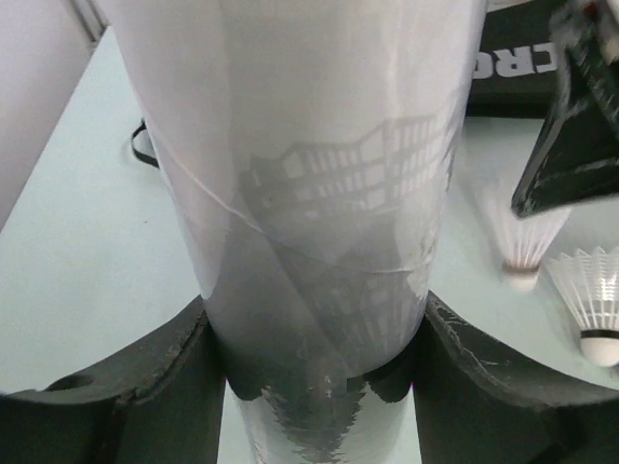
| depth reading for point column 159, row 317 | 37.9 cm |
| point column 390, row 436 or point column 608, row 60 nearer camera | point column 390, row 436 |
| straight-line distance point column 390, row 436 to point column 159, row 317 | 28.9 cm |
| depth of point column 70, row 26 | 63.5 cm |
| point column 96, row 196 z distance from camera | 46.4 cm |
